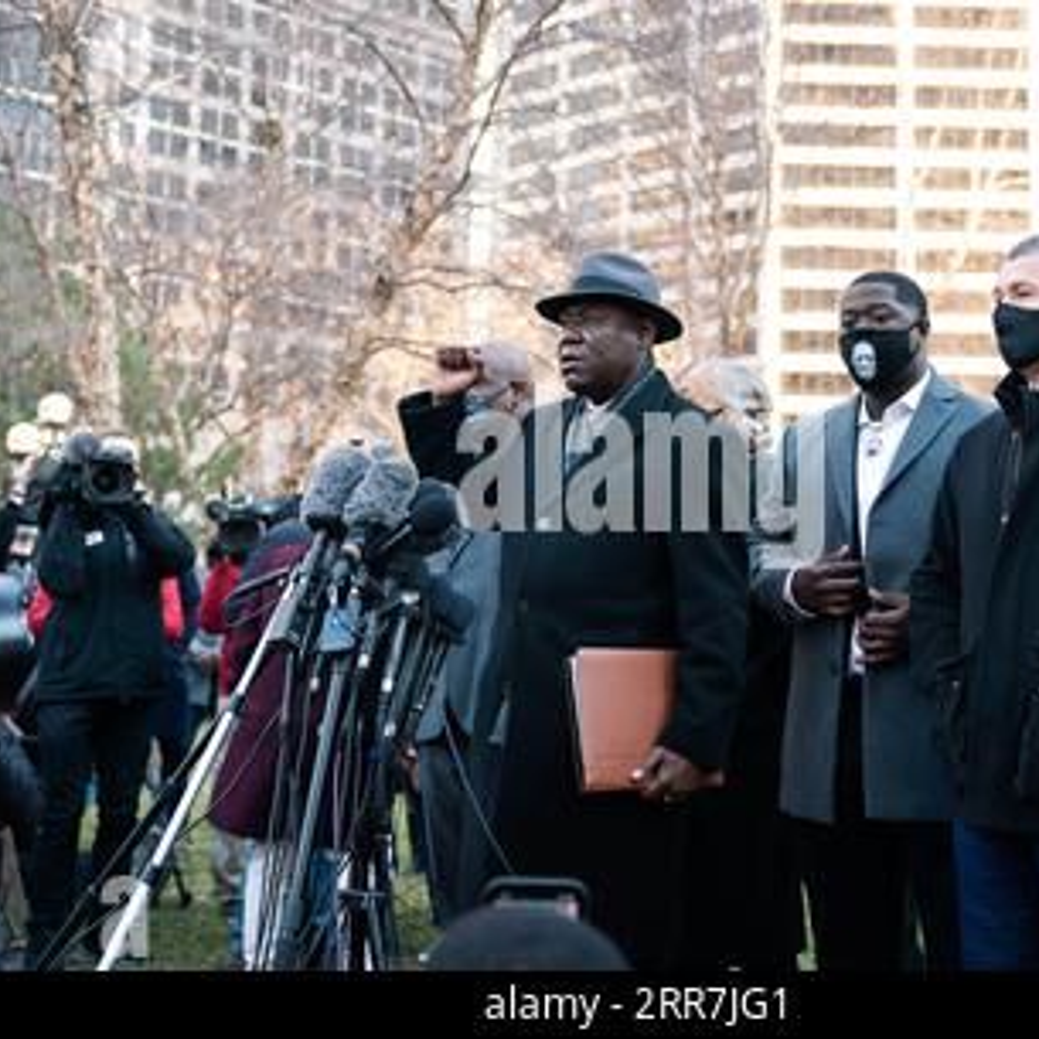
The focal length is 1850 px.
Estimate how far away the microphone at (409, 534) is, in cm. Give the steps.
Opposite edges: (369, 571), (454, 490)
Actual size across the line of sight: about 29.7 cm
Size in the image = sqrt((454 - 369)^2 + (571 - 490)^2) = 117 px
Depth = focal length * actual size / size in the image = 1850 * 29.7 / 117 = 469.6 cm
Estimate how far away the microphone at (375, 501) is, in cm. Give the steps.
Opposite edges: (387, 443), (374, 577)
Actual size across the line of sight: about 34.3 cm
Size in the image = sqrt((387 - 374)^2 + (577 - 443)^2) = 135 px
Depth = focal length * actual size / size in the image = 1850 * 34.3 / 135 = 470.0 cm
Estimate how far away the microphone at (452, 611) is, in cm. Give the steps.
Opposite edges: (425, 574), (469, 630)
Actual size across the line of sight: about 18.3 cm
Size in the image = sqrt((469 - 425)^2 + (630 - 574)^2) = 71 px
Depth = focal length * actual size / size in the image = 1850 * 18.3 / 71 = 476.8 cm
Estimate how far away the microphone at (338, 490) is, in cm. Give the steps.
Opposite edges: (357, 440), (311, 530)
Actual size across the line of sight: about 26.5 cm
Size in the image = sqrt((357 - 311)^2 + (530 - 440)^2) = 101 px
Depth = focal length * actual size / size in the image = 1850 * 26.5 / 101 = 485.4 cm
